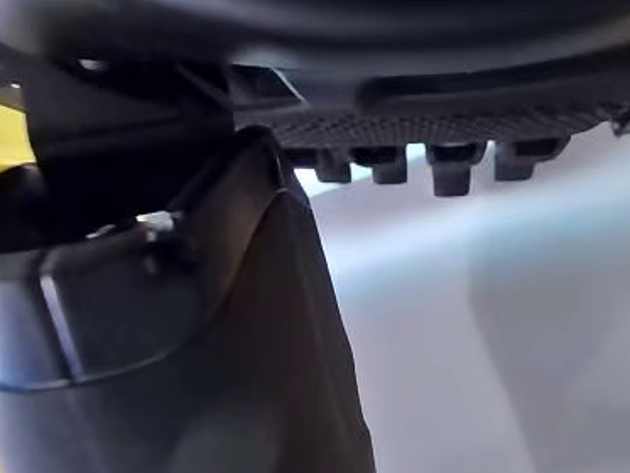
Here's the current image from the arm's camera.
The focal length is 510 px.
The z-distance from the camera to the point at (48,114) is 7.3cm.
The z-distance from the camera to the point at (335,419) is 7.6cm.
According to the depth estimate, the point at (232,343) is 6.3cm from the camera.
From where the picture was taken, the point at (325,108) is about 7.7cm away.
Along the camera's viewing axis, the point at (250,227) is 7.1cm out.
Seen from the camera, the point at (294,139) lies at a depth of 9.0cm.
